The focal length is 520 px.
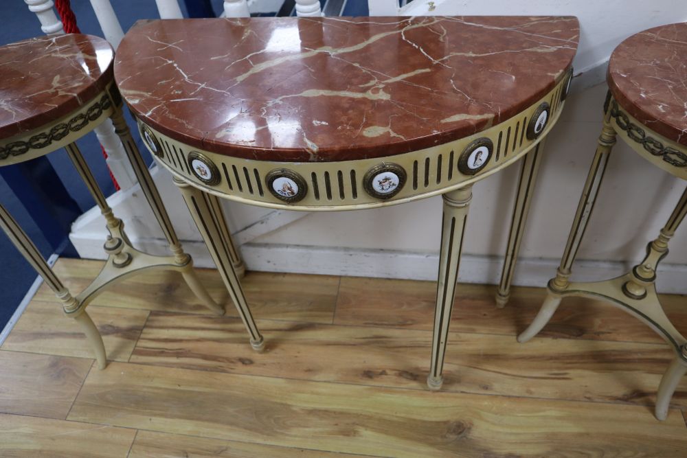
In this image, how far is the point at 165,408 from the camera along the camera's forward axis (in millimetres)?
1205

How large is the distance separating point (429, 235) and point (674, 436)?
2.21 ft

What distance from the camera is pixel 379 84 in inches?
30.2

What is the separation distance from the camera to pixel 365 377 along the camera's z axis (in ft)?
4.04

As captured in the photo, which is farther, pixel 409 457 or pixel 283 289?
pixel 283 289

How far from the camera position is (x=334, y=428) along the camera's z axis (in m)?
1.14

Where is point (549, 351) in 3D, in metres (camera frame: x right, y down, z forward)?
(0.49, 0.29, 1.24)

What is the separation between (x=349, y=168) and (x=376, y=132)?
0.06m

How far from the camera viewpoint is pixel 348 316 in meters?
1.37

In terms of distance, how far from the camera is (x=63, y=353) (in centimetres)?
135

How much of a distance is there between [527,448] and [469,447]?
0.12m

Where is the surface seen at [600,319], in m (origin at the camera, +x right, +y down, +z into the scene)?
(0.64, 0.23, 1.30)

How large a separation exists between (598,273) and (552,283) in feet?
0.84

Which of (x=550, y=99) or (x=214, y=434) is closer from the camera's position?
(x=550, y=99)

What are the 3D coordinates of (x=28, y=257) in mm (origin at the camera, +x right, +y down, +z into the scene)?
(-668, 61, 1104)

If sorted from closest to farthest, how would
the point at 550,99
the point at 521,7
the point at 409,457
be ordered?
the point at 550,99 → the point at 521,7 → the point at 409,457

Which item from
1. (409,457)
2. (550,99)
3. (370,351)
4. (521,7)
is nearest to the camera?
(550,99)

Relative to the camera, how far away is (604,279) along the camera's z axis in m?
1.33

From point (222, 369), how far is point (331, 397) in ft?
0.92

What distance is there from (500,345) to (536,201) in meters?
0.36

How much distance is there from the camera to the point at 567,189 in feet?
3.92

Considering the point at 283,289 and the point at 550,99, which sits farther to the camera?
the point at 283,289

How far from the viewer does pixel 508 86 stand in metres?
0.73
